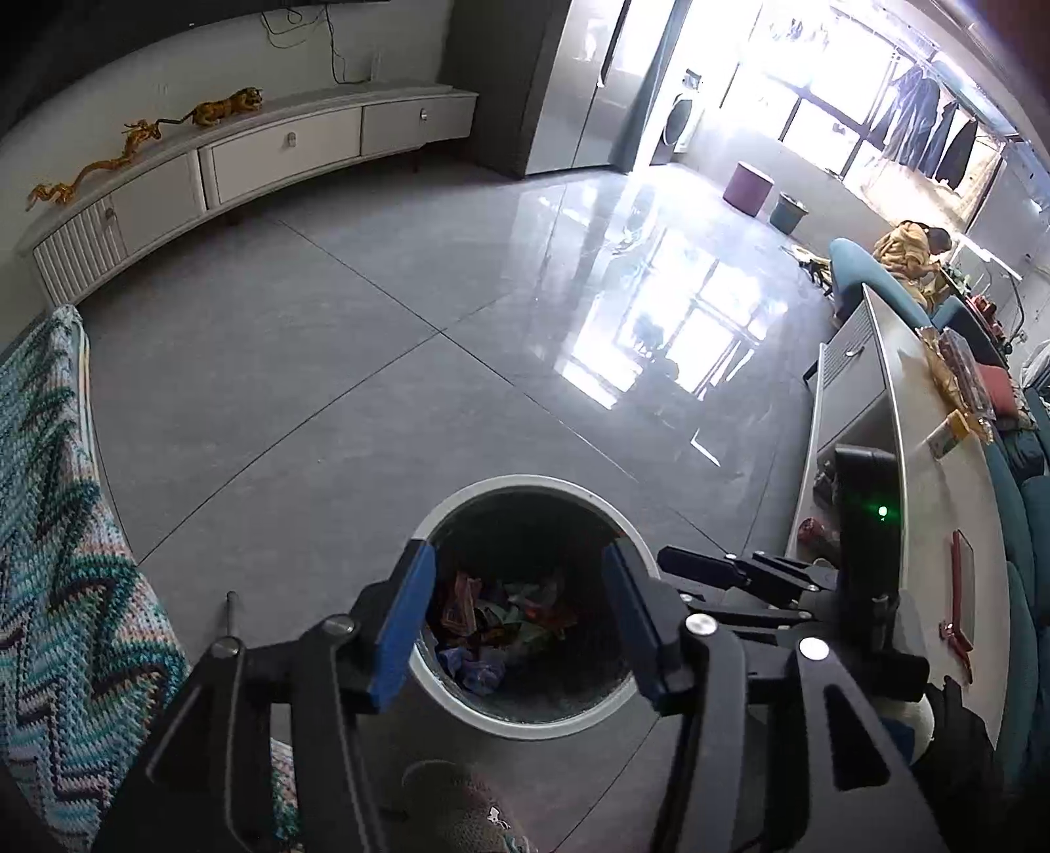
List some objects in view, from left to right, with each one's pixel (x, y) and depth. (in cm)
crumpled plastic wrapper: [458, 616]; 45.2 cm
round trash can: [534, 545]; 45.9 cm
round trash can: [788, 212]; 224.3 cm

